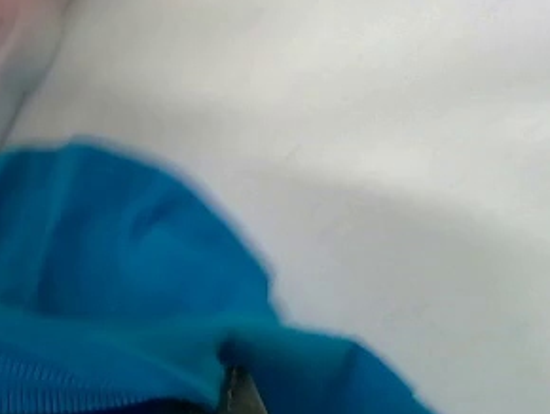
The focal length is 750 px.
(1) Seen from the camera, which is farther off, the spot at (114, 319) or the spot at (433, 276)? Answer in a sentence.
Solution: Of the spot at (114, 319) and the spot at (433, 276), the one with the larger depth is the spot at (114, 319).
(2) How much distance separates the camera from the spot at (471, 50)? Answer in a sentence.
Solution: Looking through the camera, the spot at (471, 50) is about 26.6 cm away.
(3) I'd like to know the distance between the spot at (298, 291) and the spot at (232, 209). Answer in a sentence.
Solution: Measured in 3D, the distance from the spot at (298, 291) to the spot at (232, 209) is 5.5 cm.
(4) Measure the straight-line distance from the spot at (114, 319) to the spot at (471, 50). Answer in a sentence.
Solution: The distance separating the spot at (114, 319) and the spot at (471, 50) is roughly 17.8 cm.
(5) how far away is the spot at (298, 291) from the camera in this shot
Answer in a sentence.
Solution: The spot at (298, 291) appears at a camera distance of 27.3 cm.
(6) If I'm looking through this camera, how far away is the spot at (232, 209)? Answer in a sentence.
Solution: The spot at (232, 209) appears at a camera distance of 31.1 cm.
